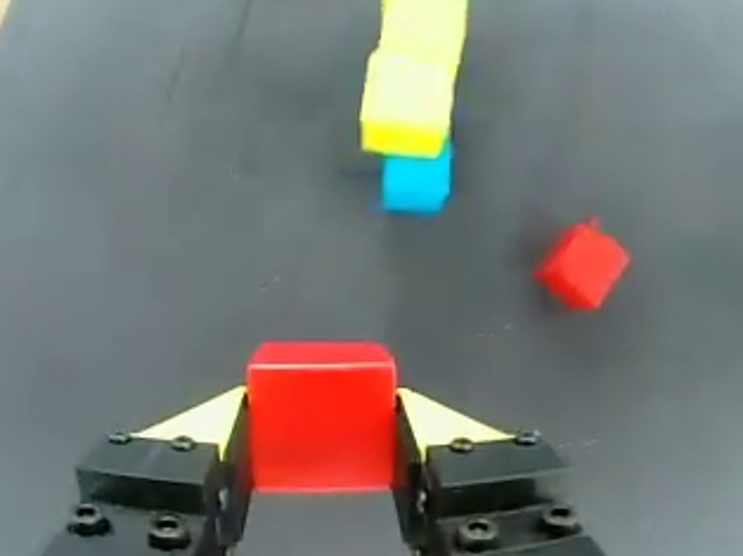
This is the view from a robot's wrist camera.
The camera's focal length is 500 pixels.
Prompt: After a 180-degree roll of the camera about its lens axis, is the blue cube at column 417, row 183 pictured to the left or right of the red cube at column 585, row 266?
Response: right

Prompt: With zero at the image's left edge, would a horizontal ruler reading at the red cube at column 585, row 266 exceed one at the yellow cube at column 405, row 100?
Response: yes

